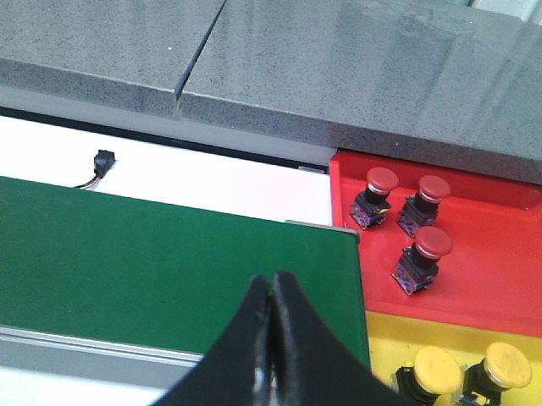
- If the gripper is at the image centre, which way, right or left, must it move in the image to reach the yellow tray seen at (395, 336)?
- Right.
- Suppose the yellow tray seen at (395, 336) gets bumped rightward in the photo. Does that move it toward the centre?
- No.
- Taking x to grow rightward, would the offset dx = x_object - x_centre for the yellow button seen at (437, 371) be positive or negative?
- Positive.
